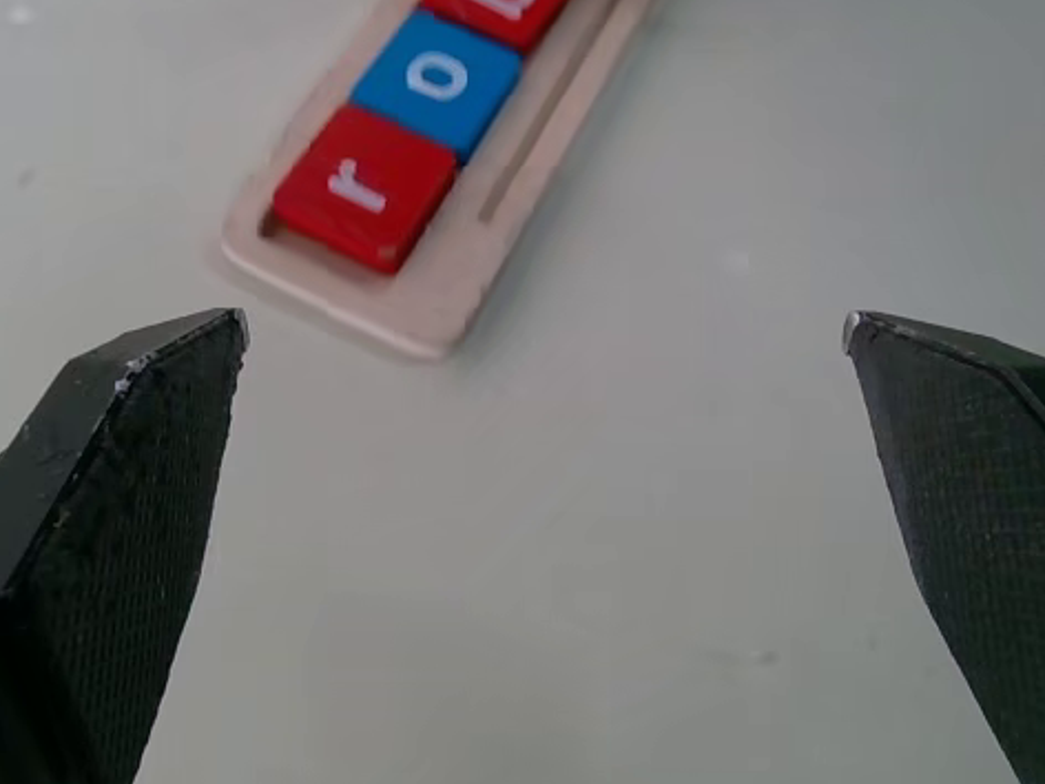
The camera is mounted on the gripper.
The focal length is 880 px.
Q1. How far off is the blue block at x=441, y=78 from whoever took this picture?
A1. 20.0 cm, roughly.

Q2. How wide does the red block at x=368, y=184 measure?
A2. 3.2 cm or so.

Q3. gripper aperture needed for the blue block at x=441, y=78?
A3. Just about 3.1 cm.

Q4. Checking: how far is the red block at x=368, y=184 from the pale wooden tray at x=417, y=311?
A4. Somewhere around 3.0 cm.

